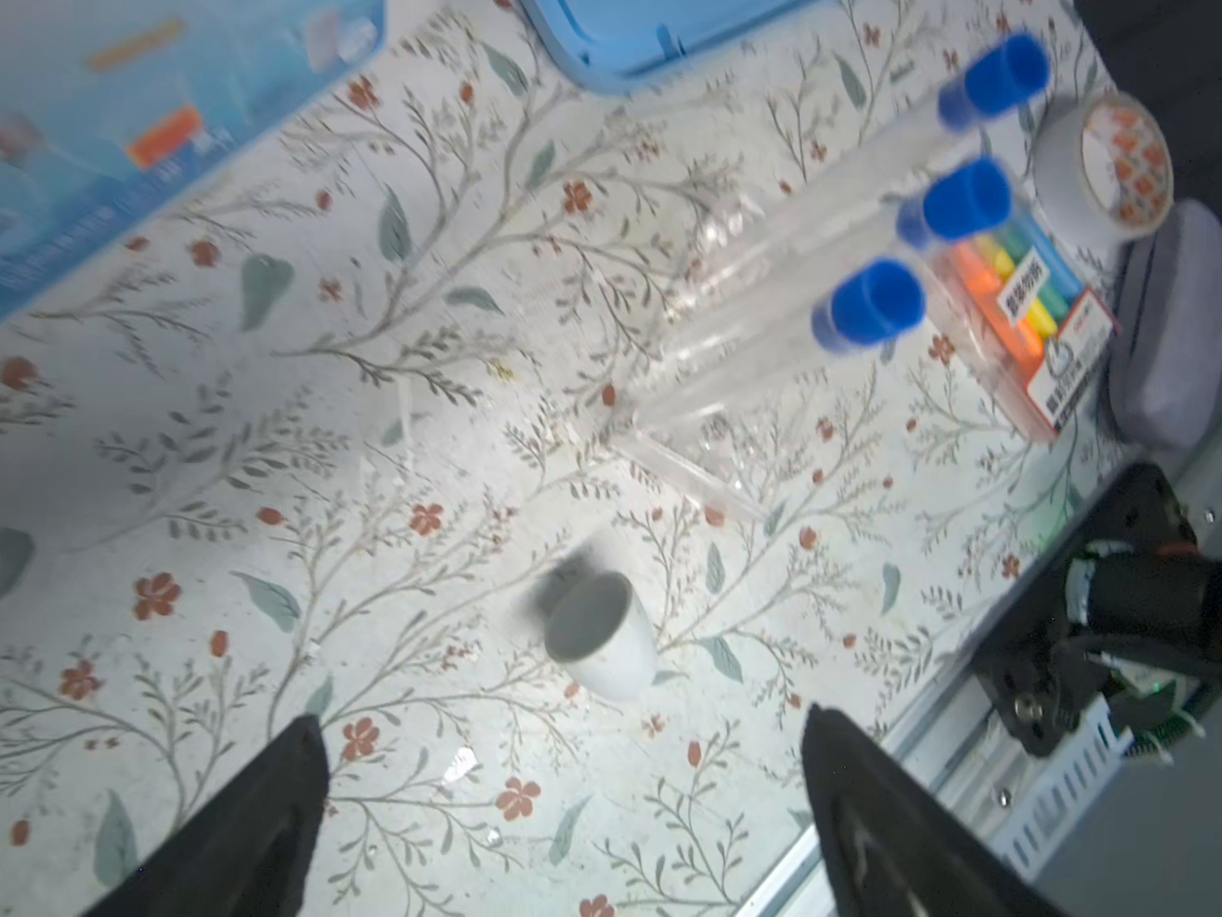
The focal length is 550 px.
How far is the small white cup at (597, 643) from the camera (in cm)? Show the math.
Physical size: about 4.0 cm
Opposite edges: (560, 663), (648, 618)
Size in pixels = sqrt((648 - 560)^2 + (663 - 618)^2) = 99 px
Distance = focal length * physical size / size in pixels = 550 * 4.0 / 99 = 22.2 cm
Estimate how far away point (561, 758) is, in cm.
25.0
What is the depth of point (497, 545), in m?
0.250
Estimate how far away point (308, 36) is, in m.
0.196
